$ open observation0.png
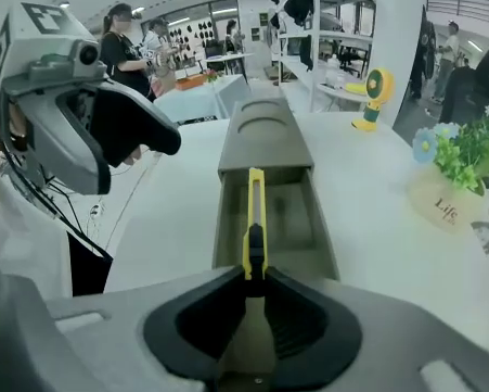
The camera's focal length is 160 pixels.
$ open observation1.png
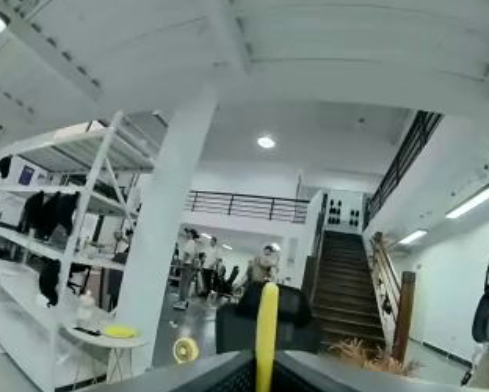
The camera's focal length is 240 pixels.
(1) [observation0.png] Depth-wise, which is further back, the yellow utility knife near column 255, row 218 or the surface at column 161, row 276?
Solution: surface at column 161, row 276
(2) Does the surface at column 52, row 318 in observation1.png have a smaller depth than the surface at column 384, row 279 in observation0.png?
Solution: no
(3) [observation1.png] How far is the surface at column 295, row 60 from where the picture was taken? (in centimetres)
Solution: 191.7
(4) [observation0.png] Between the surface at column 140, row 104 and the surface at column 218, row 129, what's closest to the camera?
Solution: surface at column 140, row 104
